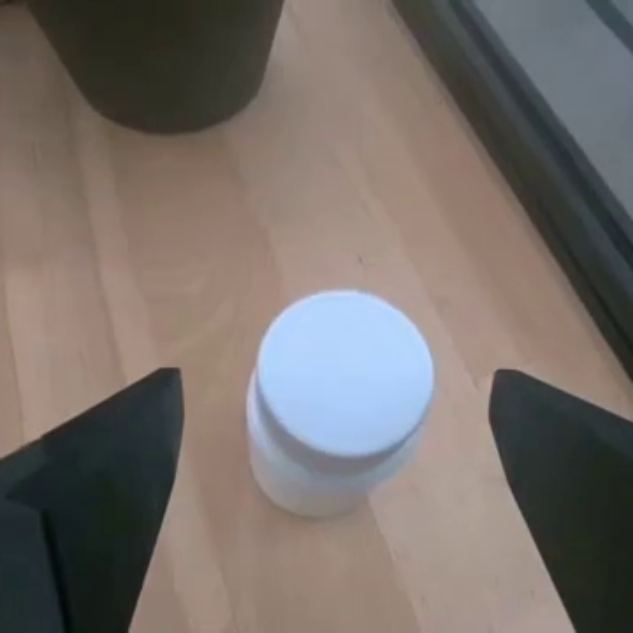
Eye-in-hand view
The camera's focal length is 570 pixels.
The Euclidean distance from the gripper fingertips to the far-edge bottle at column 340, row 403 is 0.3 centimetres.
